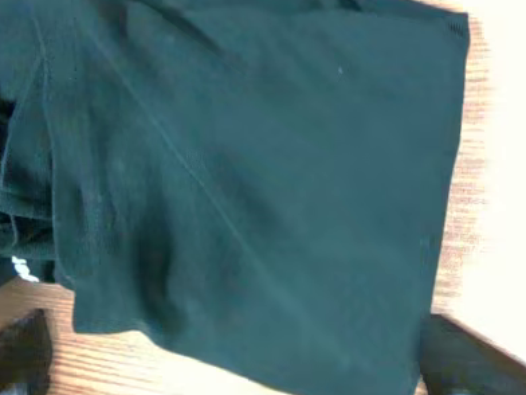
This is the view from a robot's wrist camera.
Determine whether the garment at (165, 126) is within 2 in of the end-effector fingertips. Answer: Nope
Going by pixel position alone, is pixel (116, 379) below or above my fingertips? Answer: Below
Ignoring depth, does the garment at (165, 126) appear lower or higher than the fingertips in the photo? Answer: Higher
